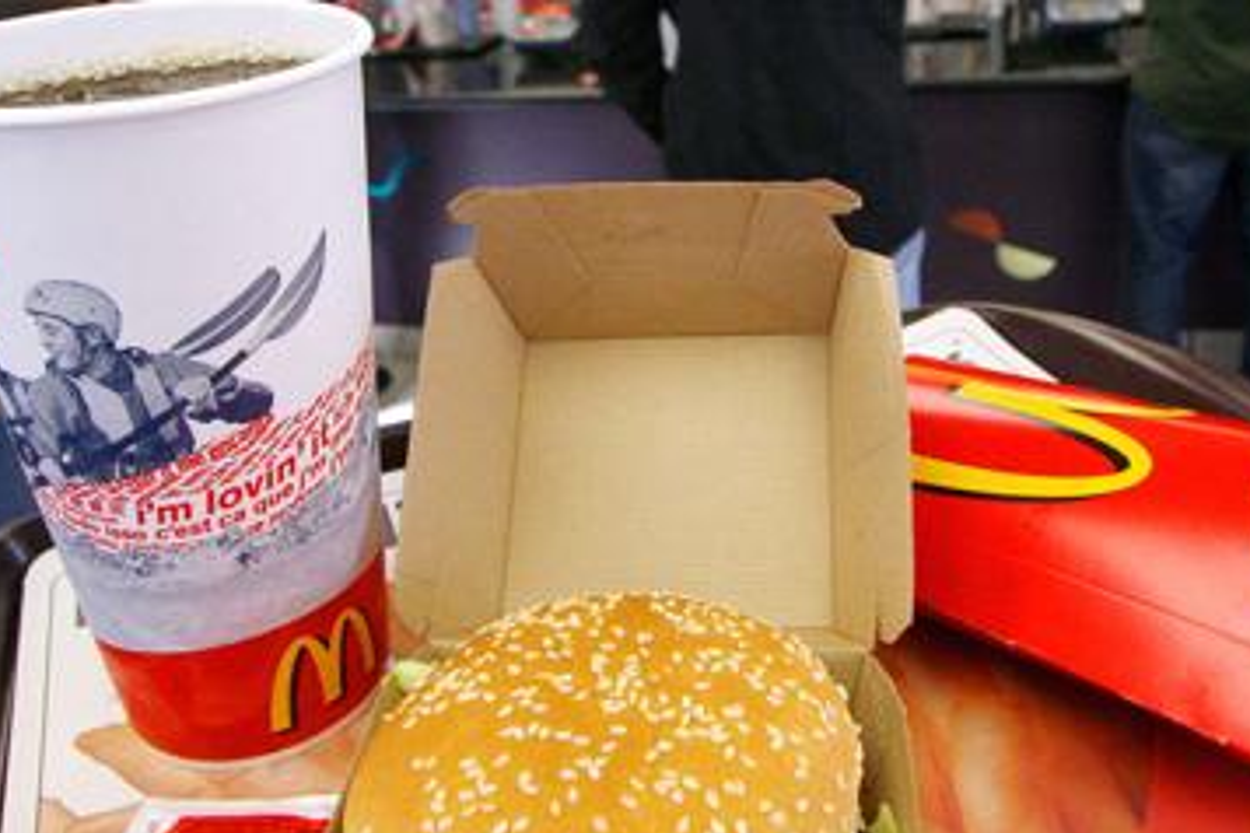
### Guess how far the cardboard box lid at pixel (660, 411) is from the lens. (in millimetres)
Approximately 421 mm.

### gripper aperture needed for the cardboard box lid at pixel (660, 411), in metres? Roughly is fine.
Approximately 0.11 m.

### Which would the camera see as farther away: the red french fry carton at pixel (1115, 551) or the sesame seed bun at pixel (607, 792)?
The red french fry carton.

